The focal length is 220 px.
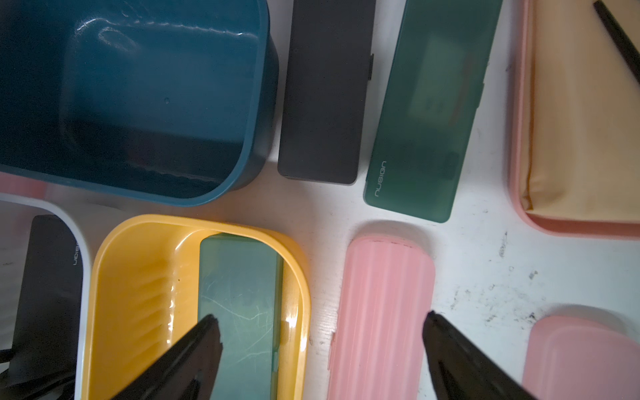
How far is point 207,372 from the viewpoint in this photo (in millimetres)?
88

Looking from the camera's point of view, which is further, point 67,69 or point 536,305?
point 67,69

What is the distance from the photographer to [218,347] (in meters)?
0.10

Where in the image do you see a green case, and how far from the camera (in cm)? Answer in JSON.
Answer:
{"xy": [425, 115], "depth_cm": 17.8}

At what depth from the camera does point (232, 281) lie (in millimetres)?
191

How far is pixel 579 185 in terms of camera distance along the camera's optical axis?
17.2 centimetres

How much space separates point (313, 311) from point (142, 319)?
15.2 cm

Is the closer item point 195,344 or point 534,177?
point 195,344

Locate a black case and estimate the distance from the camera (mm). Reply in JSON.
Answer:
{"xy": [325, 93], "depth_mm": 183}

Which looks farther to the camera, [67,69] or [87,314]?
[67,69]

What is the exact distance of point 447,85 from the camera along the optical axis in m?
0.18

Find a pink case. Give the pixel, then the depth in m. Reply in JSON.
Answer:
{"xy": [380, 311], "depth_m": 0.196}

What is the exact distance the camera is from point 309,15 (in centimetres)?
18.3

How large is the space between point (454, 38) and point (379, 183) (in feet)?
0.39

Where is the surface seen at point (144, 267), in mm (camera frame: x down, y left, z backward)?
(57, 155, -196)

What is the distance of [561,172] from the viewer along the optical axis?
0.568ft

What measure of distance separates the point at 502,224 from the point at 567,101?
0.329 ft

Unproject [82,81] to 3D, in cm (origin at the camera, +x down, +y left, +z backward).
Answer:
(-11.1, 24.4, -22.8)

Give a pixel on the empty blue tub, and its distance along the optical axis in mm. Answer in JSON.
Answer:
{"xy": [138, 86], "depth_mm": 222}

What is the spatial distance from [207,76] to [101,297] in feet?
0.62

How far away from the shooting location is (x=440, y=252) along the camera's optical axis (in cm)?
20.3
